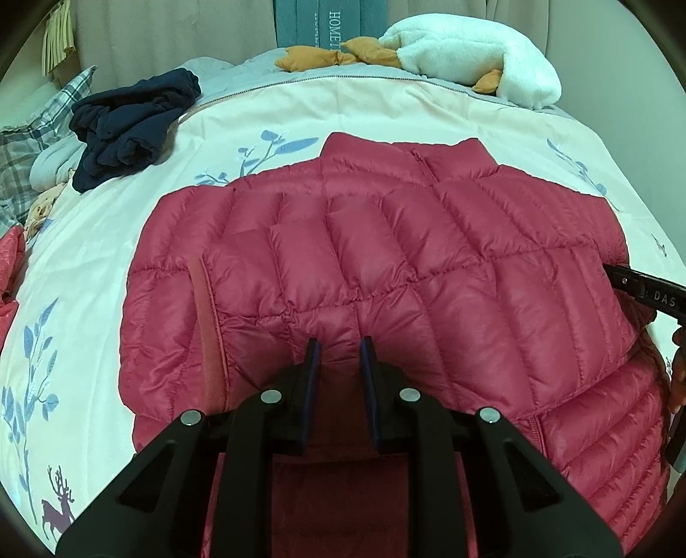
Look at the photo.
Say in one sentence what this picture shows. Black grippers are positioned at a red quilted garment spread out on a bed.
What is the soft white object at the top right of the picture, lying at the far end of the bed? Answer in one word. Plush
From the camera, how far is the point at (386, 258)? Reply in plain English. Roughly 4.9 inches.
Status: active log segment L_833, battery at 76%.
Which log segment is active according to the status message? L_833
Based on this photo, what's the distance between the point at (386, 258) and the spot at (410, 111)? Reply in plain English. Around 15.0 inches.
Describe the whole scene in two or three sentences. A dark red quilted garment is laid out on a white bedspread decorated with blue leaves, with black gripper fingers reaching in from the bottom and another black tool touching its right side. A dark folded cloth and a plaid pillow are on the left, and a white plush toy with tan parts lies at the far end of the bed. Behind the bed are pale curtains and a teal item with lettering on it.
